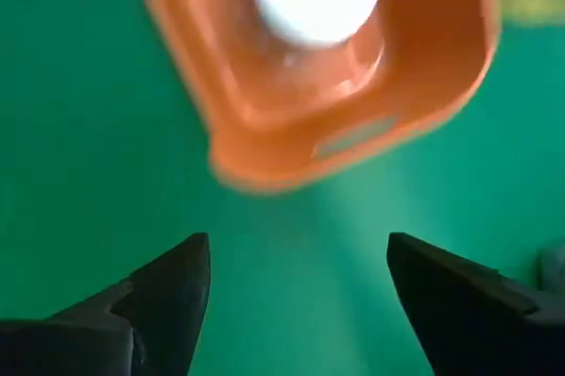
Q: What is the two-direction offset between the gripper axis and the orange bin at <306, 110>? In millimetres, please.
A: right 12 and up 25
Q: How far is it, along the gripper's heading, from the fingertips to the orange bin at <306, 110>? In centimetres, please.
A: 13.8
